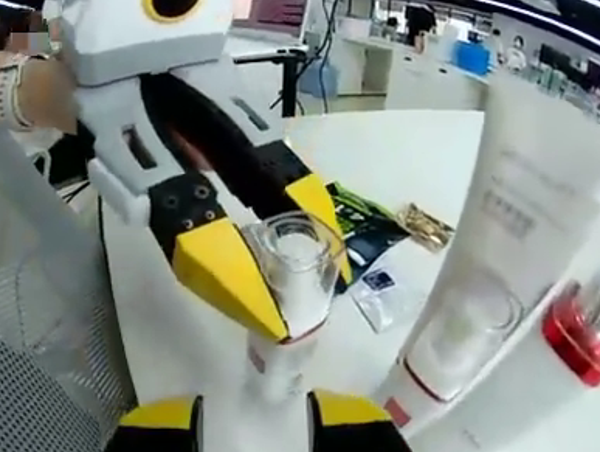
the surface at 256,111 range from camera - 0.148 m.
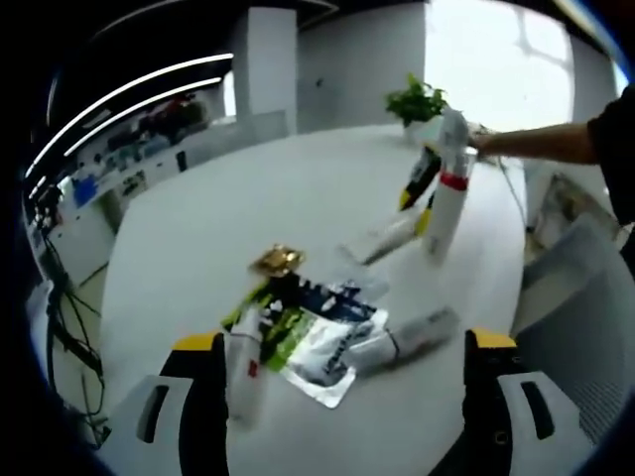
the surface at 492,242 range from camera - 0.321 m.
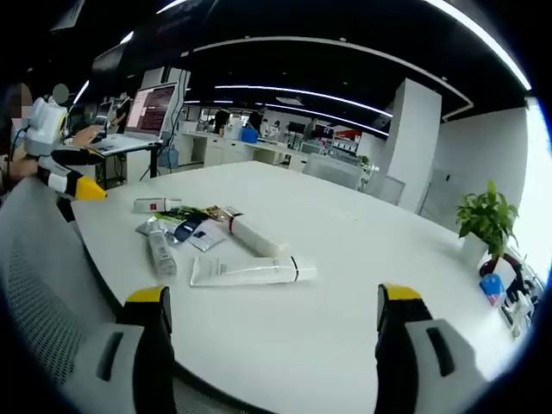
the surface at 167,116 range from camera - 0.529 m.
